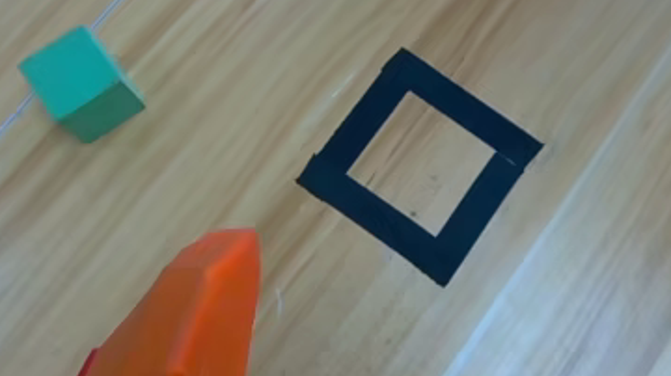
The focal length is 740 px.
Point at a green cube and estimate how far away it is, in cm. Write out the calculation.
Pixel: (81, 82)
Endpoints: (51, 44), (113, 129)
Size in pixels = √((113 - 51)² + (129 - 44)²) = 105 px
Physical size ≈ 5.4 cm
Depth = focal length × physical size / size in pixels = 740 × 5.4 / 105 = 38.1 cm
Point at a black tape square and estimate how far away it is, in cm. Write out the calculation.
Pixel: (437, 254)
Endpoints: (349, 114), (492, 215)
Size in pixels = √((492 - 349)² + (215 - 114)²) = 175 px
Physical size ≈ 10.1 cm
Depth = focal length × physical size / size in pixels = 740 × 10.1 / 175 = 42.7 cm
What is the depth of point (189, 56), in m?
0.428
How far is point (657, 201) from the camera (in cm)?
42.2
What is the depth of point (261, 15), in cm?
43.6
